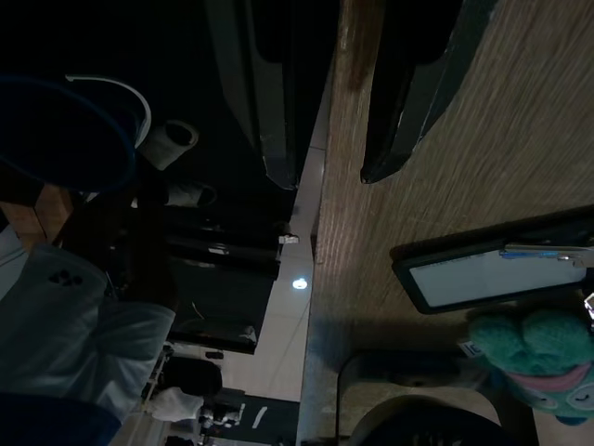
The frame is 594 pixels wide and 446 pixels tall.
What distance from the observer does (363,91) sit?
133 mm

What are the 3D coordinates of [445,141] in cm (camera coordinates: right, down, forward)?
(5.7, -3.2, 13.8)

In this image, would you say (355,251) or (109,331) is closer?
(355,251)

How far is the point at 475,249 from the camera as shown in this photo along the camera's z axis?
18.0 centimetres

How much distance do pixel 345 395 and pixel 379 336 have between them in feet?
0.197

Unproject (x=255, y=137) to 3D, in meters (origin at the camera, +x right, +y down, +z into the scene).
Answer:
(-0.009, -0.020, 0.081)

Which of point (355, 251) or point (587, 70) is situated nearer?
point (587, 70)

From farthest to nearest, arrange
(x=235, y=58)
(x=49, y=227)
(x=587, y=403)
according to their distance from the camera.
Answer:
(x=49, y=227) > (x=587, y=403) > (x=235, y=58)

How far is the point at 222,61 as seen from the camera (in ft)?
0.224

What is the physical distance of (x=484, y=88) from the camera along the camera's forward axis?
0.397 ft

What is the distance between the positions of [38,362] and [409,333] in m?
0.680

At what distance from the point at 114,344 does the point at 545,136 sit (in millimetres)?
874

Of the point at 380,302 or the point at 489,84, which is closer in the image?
the point at 489,84

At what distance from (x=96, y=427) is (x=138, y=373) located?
5.28 inches

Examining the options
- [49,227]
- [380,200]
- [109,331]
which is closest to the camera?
[380,200]

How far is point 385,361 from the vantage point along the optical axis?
289 millimetres

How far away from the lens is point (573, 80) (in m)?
0.117

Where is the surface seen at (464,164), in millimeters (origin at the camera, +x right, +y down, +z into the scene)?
(68, -25, 147)

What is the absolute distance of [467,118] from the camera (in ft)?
0.427

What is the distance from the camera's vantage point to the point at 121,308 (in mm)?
861

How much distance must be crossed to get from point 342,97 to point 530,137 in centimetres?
7.2

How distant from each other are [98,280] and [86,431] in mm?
293

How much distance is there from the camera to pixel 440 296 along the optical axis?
0.721 ft
